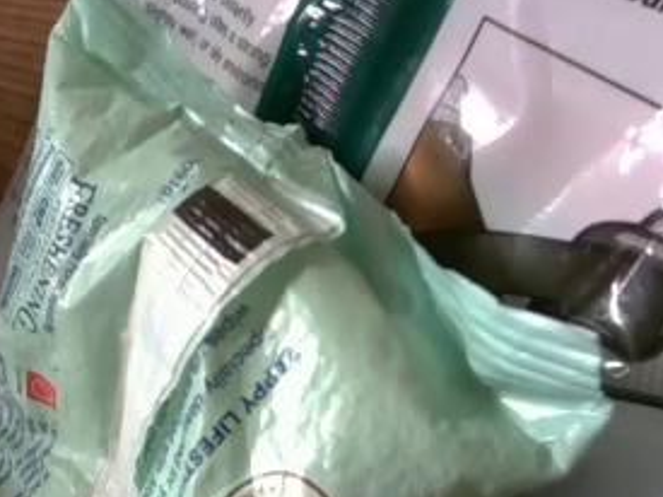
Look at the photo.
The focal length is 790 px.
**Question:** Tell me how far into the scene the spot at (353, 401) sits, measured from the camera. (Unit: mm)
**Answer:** 69 millimeters

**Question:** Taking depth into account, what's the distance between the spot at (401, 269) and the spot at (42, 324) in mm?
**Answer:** 53 millimeters

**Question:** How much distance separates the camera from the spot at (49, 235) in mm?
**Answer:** 103 millimeters

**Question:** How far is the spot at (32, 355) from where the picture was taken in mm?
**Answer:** 105 millimeters

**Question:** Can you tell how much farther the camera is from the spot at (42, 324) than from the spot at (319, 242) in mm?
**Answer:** 25 millimeters

